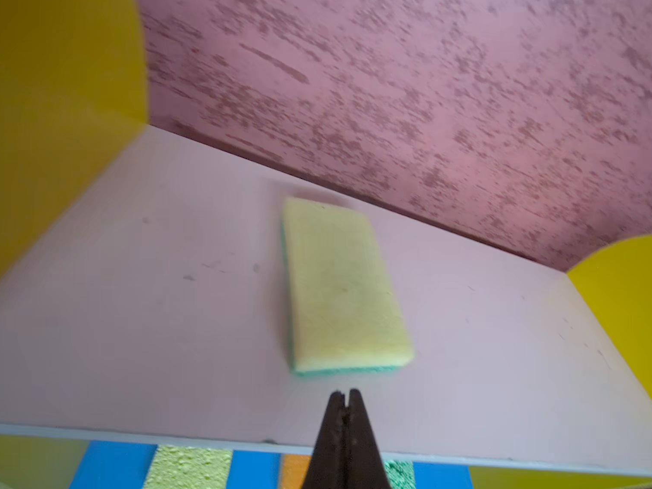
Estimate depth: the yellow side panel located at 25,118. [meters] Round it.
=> 0.12 m, roughly.
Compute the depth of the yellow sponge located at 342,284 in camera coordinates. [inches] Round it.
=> It's about 7 in away.
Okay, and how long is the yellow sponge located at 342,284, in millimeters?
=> Probably 113 mm.
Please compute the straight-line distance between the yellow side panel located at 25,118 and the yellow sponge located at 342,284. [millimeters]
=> 162 mm or so.
